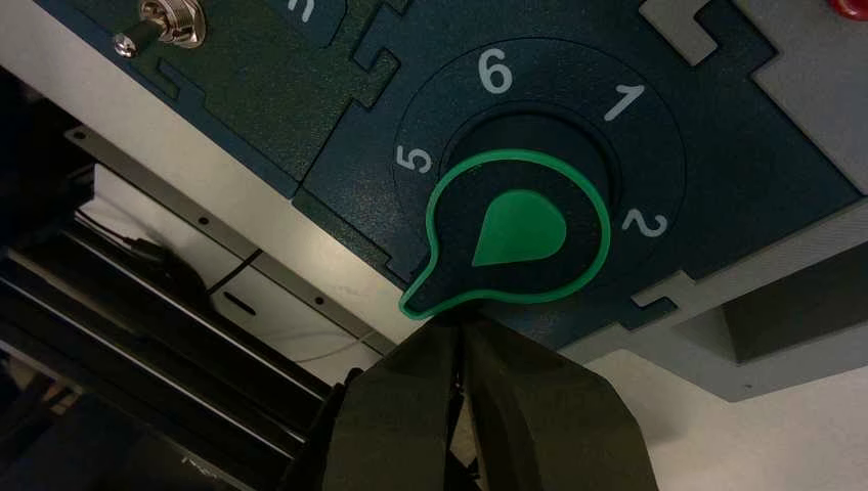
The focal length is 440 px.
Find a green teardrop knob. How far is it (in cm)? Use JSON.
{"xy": [517, 230], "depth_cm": 9.5}
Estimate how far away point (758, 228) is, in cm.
10.0
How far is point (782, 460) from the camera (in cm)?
26.5
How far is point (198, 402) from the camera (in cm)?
32.5
